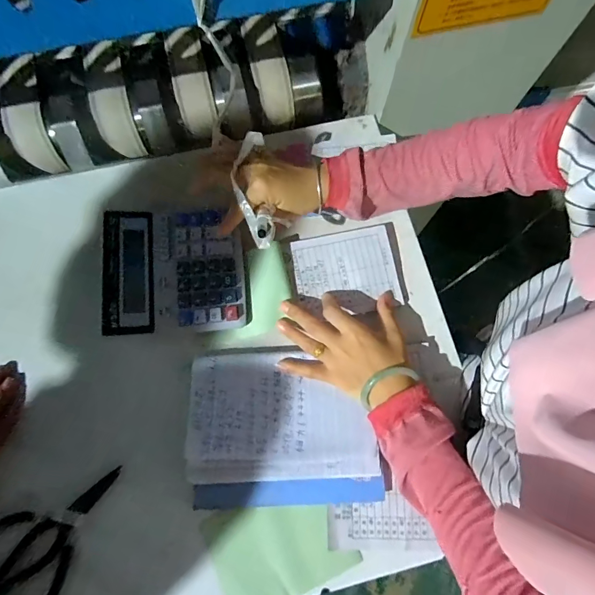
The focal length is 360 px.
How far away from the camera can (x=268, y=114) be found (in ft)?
1.699

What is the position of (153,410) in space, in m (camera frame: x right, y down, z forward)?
(-0.168, 0.133, 0.422)

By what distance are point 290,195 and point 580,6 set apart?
84.6 cm

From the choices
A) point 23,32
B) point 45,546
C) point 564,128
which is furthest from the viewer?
point 45,546

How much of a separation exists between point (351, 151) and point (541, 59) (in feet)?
2.462

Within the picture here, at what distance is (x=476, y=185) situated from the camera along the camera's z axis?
39.4 cm

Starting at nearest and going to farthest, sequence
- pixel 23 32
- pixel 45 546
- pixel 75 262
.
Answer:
pixel 23 32 → pixel 45 546 → pixel 75 262

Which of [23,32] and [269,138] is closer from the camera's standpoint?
[23,32]

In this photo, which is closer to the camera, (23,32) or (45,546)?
(23,32)

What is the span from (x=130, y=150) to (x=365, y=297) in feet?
1.257

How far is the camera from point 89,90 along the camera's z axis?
1.599 feet

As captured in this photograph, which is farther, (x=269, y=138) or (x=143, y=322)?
(x=269, y=138)

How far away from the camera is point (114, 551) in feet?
1.264

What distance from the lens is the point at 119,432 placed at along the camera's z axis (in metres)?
0.411

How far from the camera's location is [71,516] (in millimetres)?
382

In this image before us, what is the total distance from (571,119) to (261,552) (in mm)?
508

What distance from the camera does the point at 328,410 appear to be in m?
0.410

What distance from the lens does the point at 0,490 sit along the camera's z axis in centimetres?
38.9

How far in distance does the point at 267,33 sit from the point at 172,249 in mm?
332

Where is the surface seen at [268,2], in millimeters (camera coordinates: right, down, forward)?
(-28, -291, 356)

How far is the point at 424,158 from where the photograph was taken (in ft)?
1.272

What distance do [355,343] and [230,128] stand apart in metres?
0.347

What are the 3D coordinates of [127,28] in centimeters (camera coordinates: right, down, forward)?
(-16.6, -26.3, 35.1)
